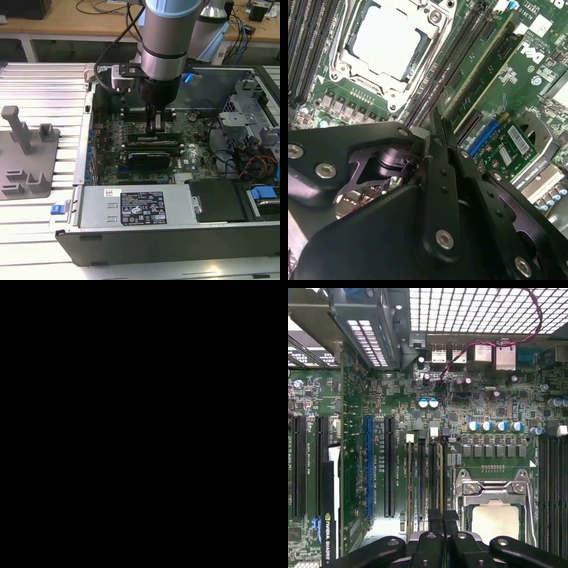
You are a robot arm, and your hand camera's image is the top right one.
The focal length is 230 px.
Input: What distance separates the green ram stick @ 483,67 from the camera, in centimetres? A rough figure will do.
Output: Approximately 19 centimetres.
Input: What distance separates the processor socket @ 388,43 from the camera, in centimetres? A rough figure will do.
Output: Approximately 17 centimetres.
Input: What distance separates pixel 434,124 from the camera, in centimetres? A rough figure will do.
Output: Approximately 15 centimetres.
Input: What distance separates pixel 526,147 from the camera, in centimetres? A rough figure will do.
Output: Approximately 16 centimetres.
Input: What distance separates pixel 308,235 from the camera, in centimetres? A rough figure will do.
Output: Approximately 6 centimetres.
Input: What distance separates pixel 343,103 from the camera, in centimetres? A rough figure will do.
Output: Approximately 21 centimetres.
